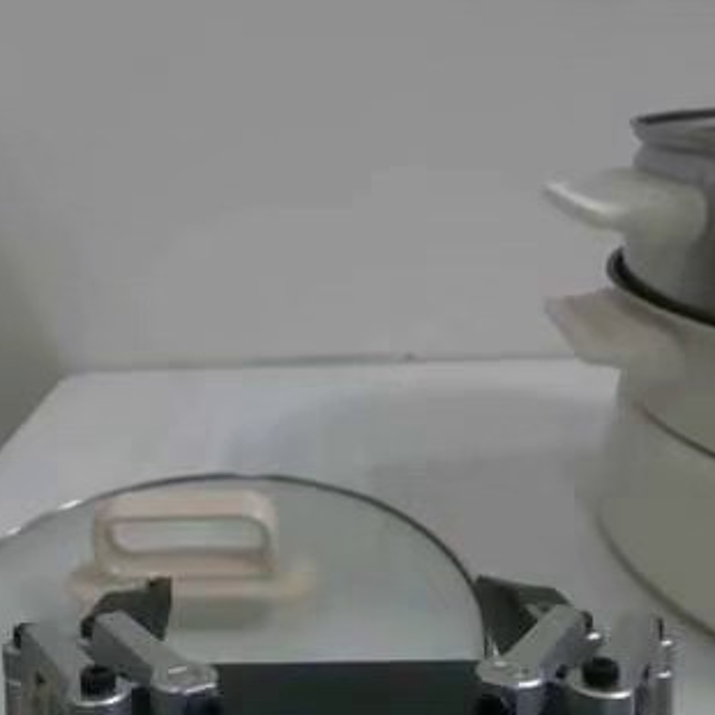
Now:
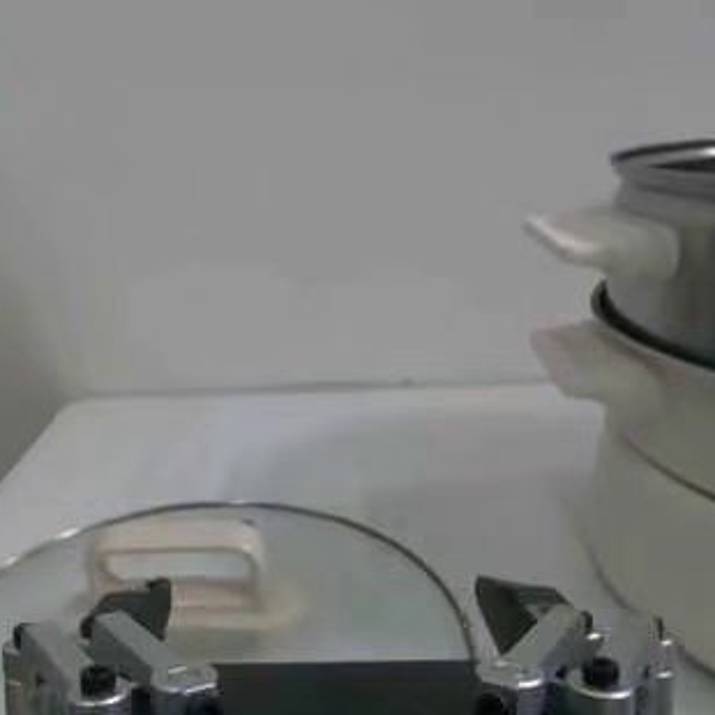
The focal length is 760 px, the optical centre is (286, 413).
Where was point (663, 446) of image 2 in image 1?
[682, 413]
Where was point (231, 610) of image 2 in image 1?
[243, 578]
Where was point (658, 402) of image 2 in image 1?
[679, 368]
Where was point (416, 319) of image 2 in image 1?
[420, 291]
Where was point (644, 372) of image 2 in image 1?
[665, 338]
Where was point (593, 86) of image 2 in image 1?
[605, 53]
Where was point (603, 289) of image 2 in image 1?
[619, 257]
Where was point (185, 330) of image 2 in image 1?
[186, 301]
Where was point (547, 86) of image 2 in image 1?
[558, 53]
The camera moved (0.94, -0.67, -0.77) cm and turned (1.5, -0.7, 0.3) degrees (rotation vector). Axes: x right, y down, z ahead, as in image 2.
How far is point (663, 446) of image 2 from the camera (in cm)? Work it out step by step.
In image 1: (682, 413)
Lens distortion: small
Without the rotation = (682, 413) rotated by (-1.5, 0.7, -0.3) degrees = (694, 431)
Disparity in x = 694 − 663 = 31 px
Pixels from centre = 694 − 286 = 408 px
Depth = (focal length × move right − pixels from centre × move ahead) ÷ disparity = (760 × 0.94 − 408 × (-0.77)) ÷ 31 = (714.4 − (-314.16)) ÷ 31 = 1028.56 ÷ 31 = 33.2 cm
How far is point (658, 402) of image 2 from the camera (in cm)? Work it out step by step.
In image 1: (679, 368)
Lens distortion: small
Without the rotation = (679, 368) rotated by (-1.5, 0.7, -0.3) degrees = (690, 386)
Disparity in x = 690 − 658 = 32 px
Pixels from centre = 690 − 286 = 404 px
Depth = (focal length × move right − pixels from centre × move ahead) ÷ disparity = (760 × 0.94 − 404 × (-0.77)) ÷ 32 = (714.4 − (-311.08)) ÷ 32 = 1025.48 ÷ 32 = 32.0 cm
